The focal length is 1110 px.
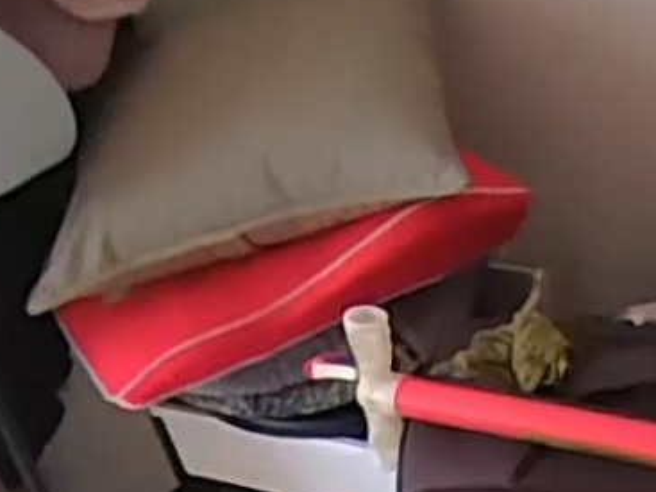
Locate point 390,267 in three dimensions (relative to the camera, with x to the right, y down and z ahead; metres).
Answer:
(0.060, 0.020, 1.065)

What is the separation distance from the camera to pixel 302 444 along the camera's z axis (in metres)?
1.171

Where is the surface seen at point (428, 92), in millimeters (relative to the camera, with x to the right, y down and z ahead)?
(104, -159, 1159)

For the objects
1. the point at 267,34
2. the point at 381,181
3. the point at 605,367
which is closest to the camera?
the point at 605,367

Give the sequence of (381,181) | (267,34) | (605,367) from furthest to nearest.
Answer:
1. (267,34)
2. (381,181)
3. (605,367)

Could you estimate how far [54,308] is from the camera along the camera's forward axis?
1.065 metres

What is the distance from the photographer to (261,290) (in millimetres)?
1073

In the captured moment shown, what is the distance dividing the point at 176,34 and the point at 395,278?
373mm

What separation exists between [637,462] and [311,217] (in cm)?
36.7

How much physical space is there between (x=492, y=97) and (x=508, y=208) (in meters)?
0.139

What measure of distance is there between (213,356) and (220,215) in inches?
5.43

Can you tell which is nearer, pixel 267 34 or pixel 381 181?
pixel 381 181

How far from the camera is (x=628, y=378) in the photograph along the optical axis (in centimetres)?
89.4

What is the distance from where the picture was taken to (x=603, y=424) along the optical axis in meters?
0.853

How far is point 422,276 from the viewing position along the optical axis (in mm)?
1081

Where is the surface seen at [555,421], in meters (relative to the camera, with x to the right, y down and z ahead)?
(0.180, 0.140, 0.872)

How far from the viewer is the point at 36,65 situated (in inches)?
39.28

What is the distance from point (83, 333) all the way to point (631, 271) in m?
0.729

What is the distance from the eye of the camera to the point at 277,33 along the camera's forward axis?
1.159 meters

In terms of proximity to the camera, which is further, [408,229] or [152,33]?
[152,33]

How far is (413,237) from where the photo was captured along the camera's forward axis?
1038mm

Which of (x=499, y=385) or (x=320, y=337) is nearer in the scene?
(x=499, y=385)

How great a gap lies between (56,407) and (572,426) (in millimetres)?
979
